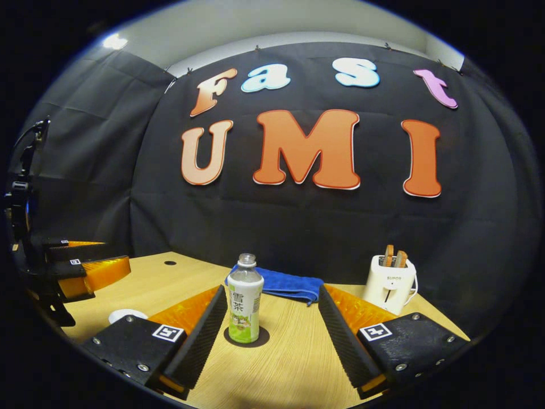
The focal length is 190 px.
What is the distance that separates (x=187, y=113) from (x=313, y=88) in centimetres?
67.6

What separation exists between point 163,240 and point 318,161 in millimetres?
825

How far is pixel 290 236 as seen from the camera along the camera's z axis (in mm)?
616

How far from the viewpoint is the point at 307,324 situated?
0.347 meters

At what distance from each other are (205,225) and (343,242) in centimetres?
52.8

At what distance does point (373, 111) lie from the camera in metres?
0.513

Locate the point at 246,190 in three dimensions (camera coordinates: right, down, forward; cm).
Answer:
(-9.5, -5.7, 65.7)

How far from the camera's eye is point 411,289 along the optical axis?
454 mm

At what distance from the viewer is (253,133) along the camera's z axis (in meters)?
0.653

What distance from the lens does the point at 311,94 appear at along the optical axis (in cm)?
58.8

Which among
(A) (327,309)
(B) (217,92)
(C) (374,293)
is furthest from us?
(B) (217,92)

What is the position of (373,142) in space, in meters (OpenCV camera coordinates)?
(0.339, -0.240, 0.519)

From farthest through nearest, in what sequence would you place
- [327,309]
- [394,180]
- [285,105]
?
[285,105] > [394,180] > [327,309]

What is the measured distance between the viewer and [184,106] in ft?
2.762

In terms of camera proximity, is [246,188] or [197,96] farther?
[197,96]

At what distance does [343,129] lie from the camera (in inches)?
21.70

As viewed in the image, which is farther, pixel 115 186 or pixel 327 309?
pixel 115 186

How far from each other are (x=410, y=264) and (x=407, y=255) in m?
0.147

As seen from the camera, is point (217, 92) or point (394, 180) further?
point (217, 92)

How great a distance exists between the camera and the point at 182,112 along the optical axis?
2.746 feet

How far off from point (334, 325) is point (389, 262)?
411 mm

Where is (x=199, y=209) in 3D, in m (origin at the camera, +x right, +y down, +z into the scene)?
(-0.303, 0.024, 0.721)

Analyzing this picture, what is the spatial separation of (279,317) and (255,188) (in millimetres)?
473
